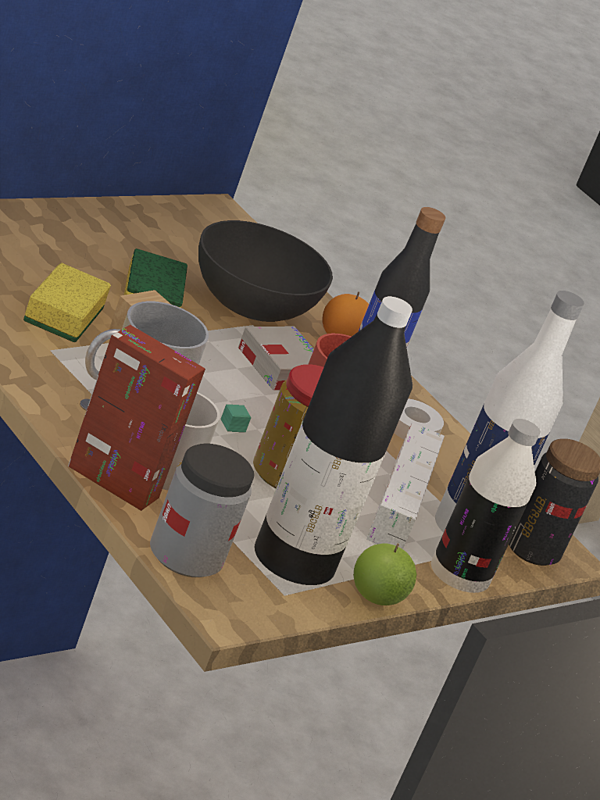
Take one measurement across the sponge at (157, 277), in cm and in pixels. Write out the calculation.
Physical size ≈ 6.9 cm
Opposite edges: (128, 271), (184, 283)
Size in the image = √((184 − 128)² + (283 − 271)²) = 57 px
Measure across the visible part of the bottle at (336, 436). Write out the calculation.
Physical size ≈ 8.6 cm
Opposite edges: (303, 422), (383, 456)
Size in the image = √((383 − 303)² + (456 − 422)²) = 87 px
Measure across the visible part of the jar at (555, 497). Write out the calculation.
Physical size ≈ 14.2 cm
Opposite edges: (525, 560), (582, 443)
Size in the image = √((582 − 525)² + (560 − 443)²) = 130 px
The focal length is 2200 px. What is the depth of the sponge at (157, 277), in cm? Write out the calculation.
Distance = focal length × physical size ÷ size in the image = 2200 × 6.9 ÷ 57 = 266.3 cm
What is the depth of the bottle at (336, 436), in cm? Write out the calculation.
Distance = focal length × physical size ÷ size in the image = 2200 × 8.6 ÷ 87 = 217.5 cm
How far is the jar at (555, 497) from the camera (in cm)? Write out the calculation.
Distance = focal length × physical size ÷ size in the image = 2200 × 14.2 ÷ 130 = 240.3 cm
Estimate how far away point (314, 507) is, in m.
2.169
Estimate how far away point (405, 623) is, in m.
2.243
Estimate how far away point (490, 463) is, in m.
2.244
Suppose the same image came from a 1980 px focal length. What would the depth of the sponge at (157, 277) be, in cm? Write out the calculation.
Distance = focal length × physical size ÷ size in the image = 1980 × 6.9 ÷ 57 = 239.7 cm
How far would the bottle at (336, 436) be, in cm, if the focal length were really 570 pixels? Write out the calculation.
Distance = focal length × physical size ÷ size in the image = 570 × 8.6 ÷ 87 = 56.3 cm
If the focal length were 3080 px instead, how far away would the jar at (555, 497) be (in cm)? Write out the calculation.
Distance = focal length × physical size ÷ size in the image = 3080 × 14.2 ÷ 130 = 336.4 cm
